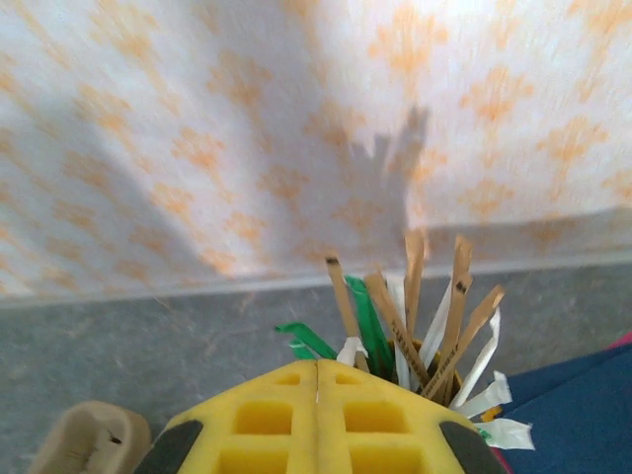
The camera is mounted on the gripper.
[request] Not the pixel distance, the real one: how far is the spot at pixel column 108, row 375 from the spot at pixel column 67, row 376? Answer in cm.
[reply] 6.8 centimetres
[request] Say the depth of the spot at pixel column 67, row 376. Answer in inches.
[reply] 21.0 inches
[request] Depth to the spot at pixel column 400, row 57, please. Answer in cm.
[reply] 30.7 centimetres
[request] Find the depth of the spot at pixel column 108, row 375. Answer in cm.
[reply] 51.8 centimetres
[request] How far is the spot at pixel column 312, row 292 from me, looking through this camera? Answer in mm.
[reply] 519 millimetres
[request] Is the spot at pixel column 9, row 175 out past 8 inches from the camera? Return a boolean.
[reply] true
